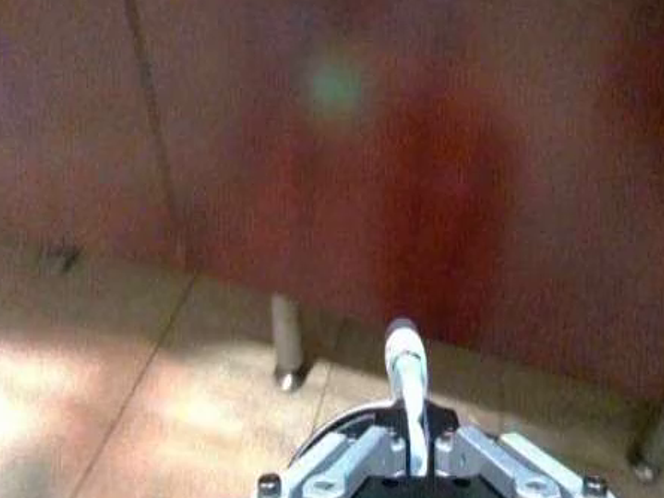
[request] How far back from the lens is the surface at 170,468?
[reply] Roughly 75.2 centimeters from the viewpoint.
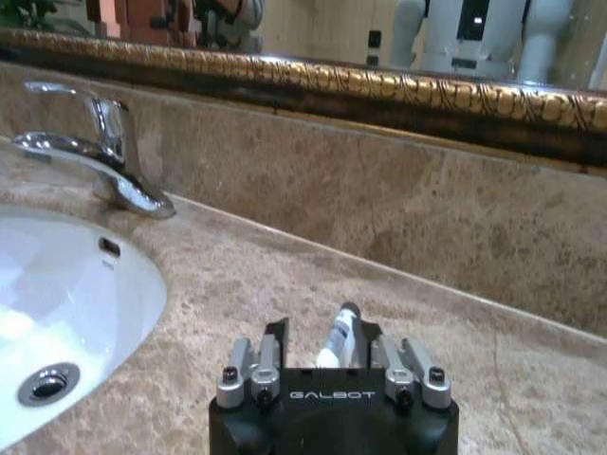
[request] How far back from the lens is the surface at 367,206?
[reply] Roughly 39.5 centimeters from the viewpoint.
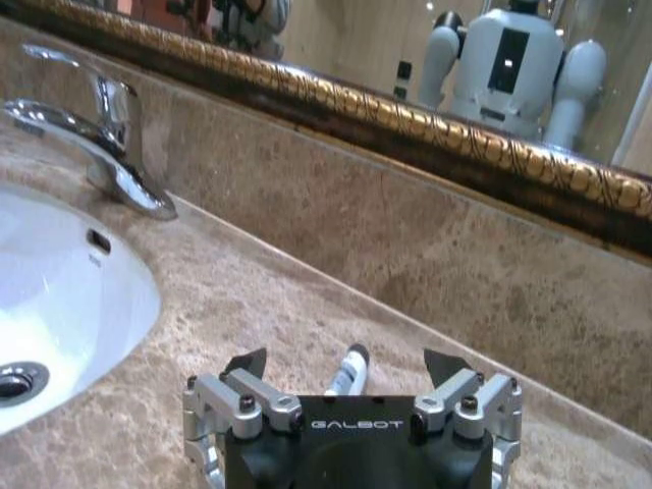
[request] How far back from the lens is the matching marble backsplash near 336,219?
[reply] Roughly 42.0 centimeters from the viewpoint.
